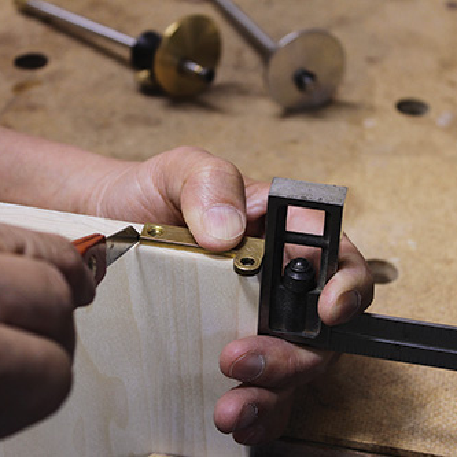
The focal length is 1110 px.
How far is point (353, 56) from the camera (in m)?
0.642
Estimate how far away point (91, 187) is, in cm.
48.7
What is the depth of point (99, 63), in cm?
63.4
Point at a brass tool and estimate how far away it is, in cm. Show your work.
Location: (188, 243)
Endpoints: (142, 231), (262, 260)
Size in the image = √((262 − 142)² + (260 − 231)²) = 123 px
Real size ≈ 4.2 cm
Distance = focal length × real size / size in the image = 1110 × 4.2 / 123 = 37.9 cm
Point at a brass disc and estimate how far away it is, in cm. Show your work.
Location: (187, 55)
Endpoints: (172, 95), (203, 15)
Size in the image = √((203 − 172)² + (95 − 15)²) = 86 px
Real size ≈ 4.6 cm
Distance = focal length × real size / size in the image = 1110 × 4.6 / 86 = 59.4 cm
